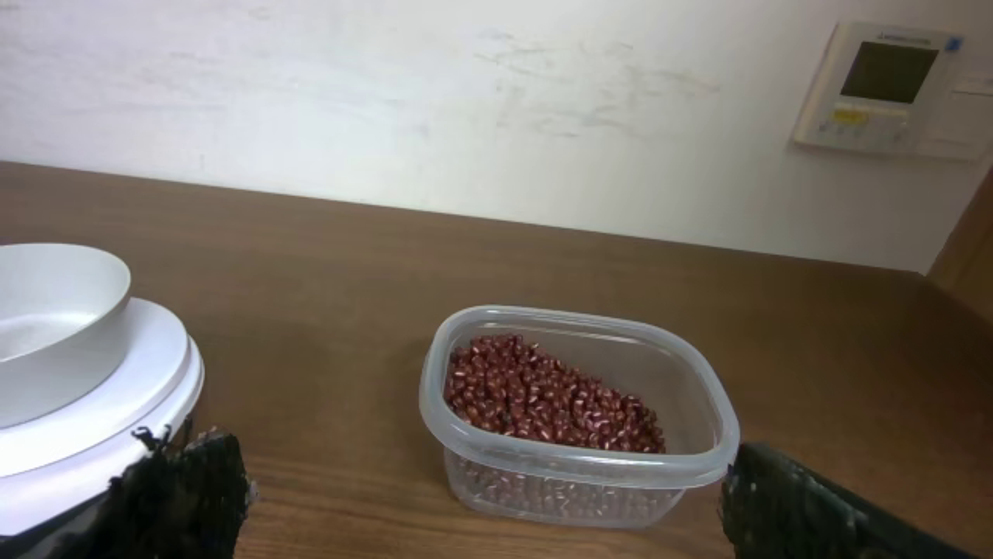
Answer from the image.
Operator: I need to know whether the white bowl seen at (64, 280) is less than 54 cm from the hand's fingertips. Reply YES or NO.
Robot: YES
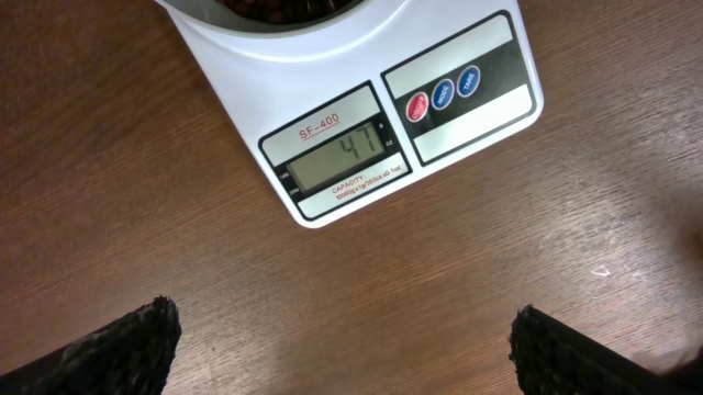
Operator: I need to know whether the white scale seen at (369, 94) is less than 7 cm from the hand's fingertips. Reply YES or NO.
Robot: NO
